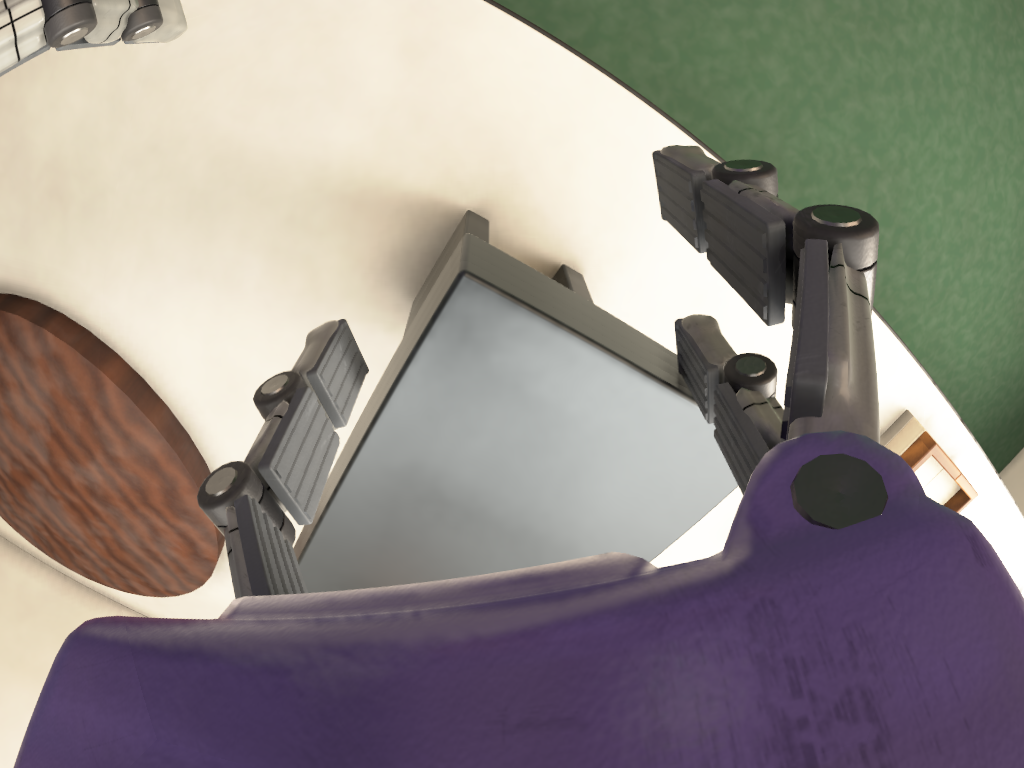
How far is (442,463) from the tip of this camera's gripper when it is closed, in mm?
53

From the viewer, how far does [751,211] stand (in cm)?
8.1

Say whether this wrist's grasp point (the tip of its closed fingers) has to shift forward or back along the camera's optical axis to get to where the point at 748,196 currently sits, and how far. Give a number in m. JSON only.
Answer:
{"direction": "back", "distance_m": 0.059}

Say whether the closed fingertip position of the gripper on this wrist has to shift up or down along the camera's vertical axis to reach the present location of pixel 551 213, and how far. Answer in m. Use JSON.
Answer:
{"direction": "up", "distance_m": 0.095}

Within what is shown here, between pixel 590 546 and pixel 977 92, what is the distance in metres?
1.871

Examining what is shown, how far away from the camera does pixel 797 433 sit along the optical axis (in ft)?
0.156

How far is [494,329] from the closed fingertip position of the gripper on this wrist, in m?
0.006

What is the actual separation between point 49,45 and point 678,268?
0.365m

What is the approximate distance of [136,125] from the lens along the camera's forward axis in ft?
0.881

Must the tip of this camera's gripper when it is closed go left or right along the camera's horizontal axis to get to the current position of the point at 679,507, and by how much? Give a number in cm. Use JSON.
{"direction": "right", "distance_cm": 6.4}

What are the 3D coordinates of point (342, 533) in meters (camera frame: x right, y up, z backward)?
(-0.065, -0.058, -0.190)

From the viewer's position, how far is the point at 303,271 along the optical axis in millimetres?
344

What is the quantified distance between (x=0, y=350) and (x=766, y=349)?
0.686 m

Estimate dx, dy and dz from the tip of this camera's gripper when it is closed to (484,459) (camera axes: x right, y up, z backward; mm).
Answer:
(-8, -41, -23)

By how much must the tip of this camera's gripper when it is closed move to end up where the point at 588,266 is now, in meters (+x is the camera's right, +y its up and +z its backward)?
(0.053, 0.064, -0.206)

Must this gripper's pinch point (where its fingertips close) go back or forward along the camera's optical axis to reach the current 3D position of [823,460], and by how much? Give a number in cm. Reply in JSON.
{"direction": "back", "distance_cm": 11.1}

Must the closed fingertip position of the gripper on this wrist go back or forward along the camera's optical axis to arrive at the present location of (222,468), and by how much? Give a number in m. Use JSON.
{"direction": "back", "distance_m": 0.041}

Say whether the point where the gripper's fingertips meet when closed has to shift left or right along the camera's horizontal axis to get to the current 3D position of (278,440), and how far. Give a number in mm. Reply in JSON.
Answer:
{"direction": "left", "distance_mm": 52}

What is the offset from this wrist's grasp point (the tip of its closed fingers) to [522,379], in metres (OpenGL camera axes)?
(0.004, -0.015, -0.005)

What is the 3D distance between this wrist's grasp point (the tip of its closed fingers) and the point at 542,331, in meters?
0.010
